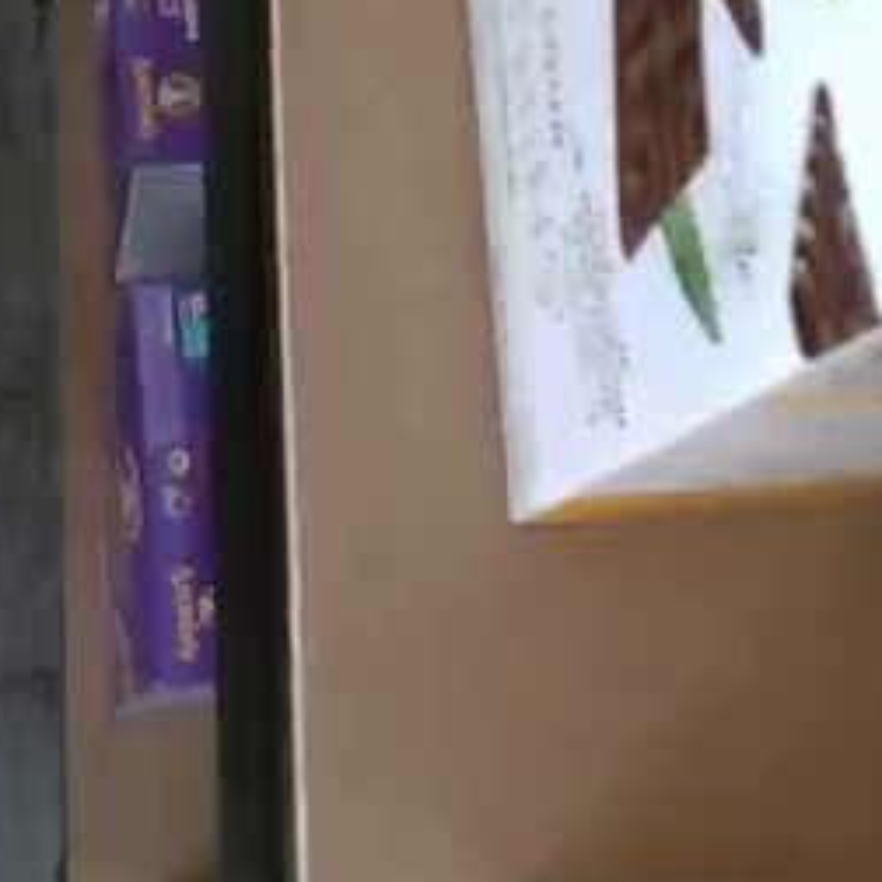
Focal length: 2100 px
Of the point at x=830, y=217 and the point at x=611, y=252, the point at x=830, y=217 is higher.
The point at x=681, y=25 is 3.8 in above the shelf.
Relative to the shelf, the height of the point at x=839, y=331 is 4.8 in.
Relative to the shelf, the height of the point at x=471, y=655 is 0.0 in.
